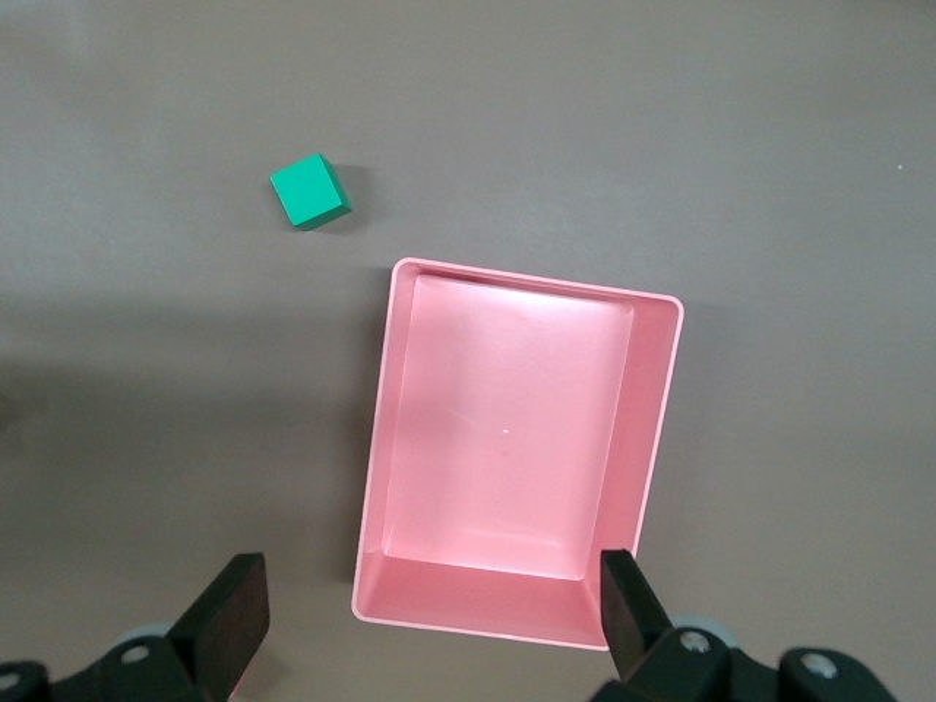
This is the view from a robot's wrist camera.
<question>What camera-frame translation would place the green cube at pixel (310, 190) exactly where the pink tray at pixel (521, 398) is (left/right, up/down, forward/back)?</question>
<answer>right 7.6 in, then down 7.4 in, then forward 3.0 in</answer>
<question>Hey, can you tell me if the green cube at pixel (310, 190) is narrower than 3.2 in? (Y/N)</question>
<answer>Y</answer>
